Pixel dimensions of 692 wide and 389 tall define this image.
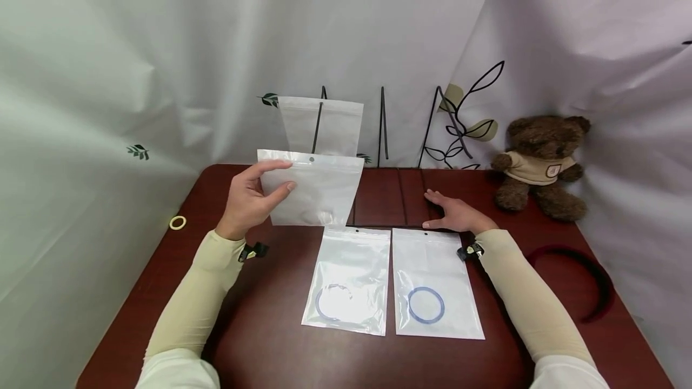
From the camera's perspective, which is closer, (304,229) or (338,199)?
(338,199)

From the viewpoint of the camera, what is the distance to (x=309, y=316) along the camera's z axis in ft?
1.59

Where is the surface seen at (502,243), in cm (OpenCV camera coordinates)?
(28.5, 10.1, 46.8)

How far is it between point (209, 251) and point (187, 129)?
41.0 centimetres

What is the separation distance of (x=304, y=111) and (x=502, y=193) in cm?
50.6

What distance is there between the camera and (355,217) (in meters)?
0.63

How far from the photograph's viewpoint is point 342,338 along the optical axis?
0.46m

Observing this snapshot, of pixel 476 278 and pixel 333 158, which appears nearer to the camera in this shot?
pixel 333 158

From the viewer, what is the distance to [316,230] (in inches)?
23.59

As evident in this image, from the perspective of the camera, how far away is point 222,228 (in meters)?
0.39

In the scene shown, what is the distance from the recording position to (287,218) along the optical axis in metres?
0.52

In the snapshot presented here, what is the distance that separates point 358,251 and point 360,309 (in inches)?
5.29

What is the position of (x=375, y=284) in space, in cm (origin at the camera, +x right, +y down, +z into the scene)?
(5.0, 20.8, 52.0)

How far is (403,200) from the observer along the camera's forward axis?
66.4 centimetres

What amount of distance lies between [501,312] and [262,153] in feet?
1.79

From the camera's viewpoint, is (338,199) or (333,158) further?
(338,199)

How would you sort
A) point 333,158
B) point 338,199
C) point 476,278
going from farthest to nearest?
point 476,278 → point 338,199 → point 333,158

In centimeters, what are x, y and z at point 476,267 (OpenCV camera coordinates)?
(27.1, 17.5, 53.9)

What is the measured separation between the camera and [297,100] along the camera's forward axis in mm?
472

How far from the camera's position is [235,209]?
383mm

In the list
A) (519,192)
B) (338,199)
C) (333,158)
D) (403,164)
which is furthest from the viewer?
(403,164)

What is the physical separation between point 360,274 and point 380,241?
0.315 ft

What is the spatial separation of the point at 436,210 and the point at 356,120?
1.092ft
